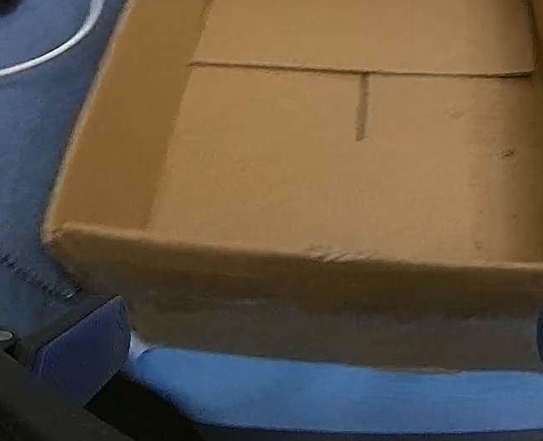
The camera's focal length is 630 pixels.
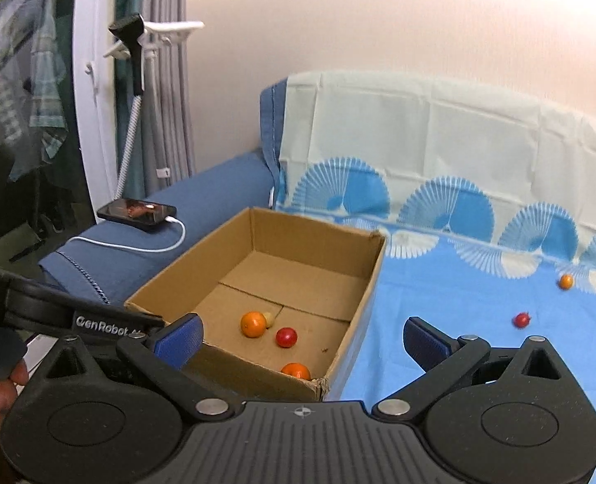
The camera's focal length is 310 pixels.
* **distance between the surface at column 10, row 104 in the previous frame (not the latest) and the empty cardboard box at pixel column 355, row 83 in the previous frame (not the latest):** 24.5 centimeters
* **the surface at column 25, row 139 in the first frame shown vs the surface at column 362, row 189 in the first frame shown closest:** the surface at column 25, row 139 in the first frame shown
